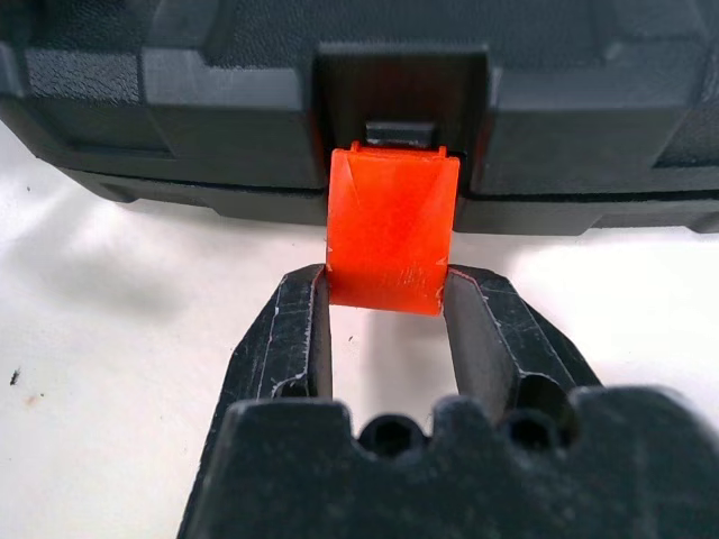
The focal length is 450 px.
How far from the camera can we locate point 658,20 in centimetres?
7.6

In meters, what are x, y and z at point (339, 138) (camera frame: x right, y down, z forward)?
(-0.003, -0.029, 0.101)

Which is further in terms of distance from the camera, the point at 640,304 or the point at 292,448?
the point at 640,304

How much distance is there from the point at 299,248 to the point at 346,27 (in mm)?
72

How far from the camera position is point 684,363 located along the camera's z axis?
0.119m

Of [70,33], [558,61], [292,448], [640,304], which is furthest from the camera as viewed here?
[640,304]

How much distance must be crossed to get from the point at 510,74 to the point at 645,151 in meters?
0.032

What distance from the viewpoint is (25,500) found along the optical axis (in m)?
0.123

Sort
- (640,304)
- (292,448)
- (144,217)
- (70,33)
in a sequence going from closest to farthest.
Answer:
(292,448)
(70,33)
(640,304)
(144,217)

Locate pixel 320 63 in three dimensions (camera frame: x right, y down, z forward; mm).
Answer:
(-6, -40, 86)

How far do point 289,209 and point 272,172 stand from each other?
0.068ft

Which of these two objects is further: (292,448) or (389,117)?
(389,117)

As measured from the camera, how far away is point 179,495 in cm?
12.1

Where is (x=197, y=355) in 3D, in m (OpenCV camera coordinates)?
(-0.048, 0.027, 0.136)

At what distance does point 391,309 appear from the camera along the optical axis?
0.118m

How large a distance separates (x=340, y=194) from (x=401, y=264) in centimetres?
2.3

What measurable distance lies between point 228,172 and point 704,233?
13.6 centimetres

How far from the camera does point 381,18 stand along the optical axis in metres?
0.086

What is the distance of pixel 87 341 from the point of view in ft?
0.463

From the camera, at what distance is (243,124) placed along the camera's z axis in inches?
3.61

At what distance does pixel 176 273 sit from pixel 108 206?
0.140 feet

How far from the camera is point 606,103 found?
77 mm

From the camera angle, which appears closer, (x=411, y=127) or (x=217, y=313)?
(x=411, y=127)
